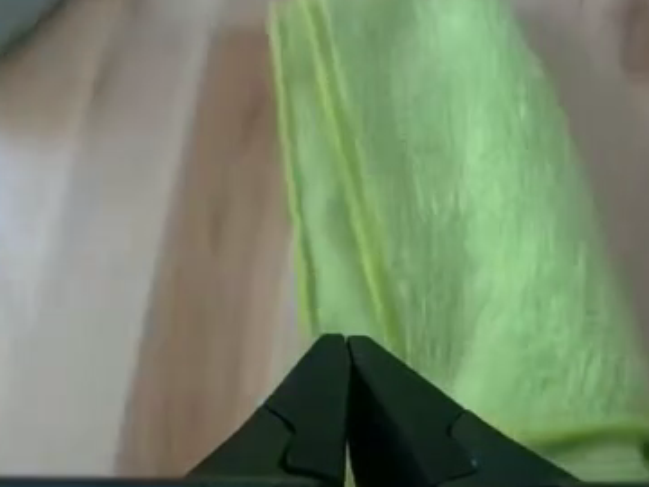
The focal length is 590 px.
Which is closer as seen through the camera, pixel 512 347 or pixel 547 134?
pixel 512 347

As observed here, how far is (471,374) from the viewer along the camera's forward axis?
0.491ft

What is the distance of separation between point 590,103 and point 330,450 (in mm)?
167

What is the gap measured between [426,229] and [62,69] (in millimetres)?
163

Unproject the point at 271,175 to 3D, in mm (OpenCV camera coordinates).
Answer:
(-18, -23, 200)

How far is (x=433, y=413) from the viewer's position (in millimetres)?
72

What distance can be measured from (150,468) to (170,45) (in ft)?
0.511

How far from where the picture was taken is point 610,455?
0.438 feet

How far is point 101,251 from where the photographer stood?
0.200m

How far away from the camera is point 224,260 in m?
0.192

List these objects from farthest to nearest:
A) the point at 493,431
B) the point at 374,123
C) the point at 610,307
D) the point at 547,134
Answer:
the point at 374,123 → the point at 547,134 → the point at 610,307 → the point at 493,431

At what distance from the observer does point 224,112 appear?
0.213m

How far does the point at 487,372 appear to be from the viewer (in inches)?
5.82

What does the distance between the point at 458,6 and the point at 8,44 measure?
18.2 cm

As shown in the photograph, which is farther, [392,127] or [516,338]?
[392,127]

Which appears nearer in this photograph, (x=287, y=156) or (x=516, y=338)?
(x=516, y=338)

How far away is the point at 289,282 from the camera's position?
0.185 meters

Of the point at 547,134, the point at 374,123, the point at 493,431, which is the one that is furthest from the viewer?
the point at 374,123

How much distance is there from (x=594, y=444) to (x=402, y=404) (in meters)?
0.083

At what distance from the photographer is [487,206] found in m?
0.168

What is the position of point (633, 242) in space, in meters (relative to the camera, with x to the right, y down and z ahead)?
(0.090, 0.000, 0.173)

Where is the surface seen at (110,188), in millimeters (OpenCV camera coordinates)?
(-78, -20, 209)

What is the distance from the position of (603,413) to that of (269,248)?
10.6 centimetres
